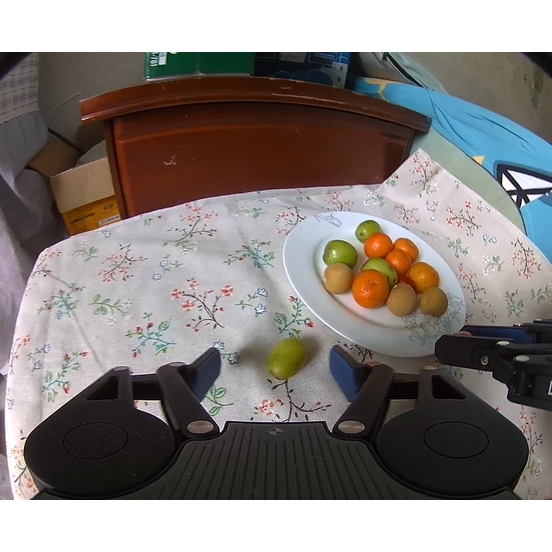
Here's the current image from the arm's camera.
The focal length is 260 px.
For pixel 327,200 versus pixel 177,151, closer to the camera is pixel 177,151.
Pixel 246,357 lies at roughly 0.179 m from the camera.
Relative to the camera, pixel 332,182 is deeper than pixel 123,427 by 0.306 m.
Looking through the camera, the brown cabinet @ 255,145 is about 0.276 m away.
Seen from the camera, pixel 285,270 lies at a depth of 0.247 m.
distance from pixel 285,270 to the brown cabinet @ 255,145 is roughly 0.162 m
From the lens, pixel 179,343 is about 0.181 m away.
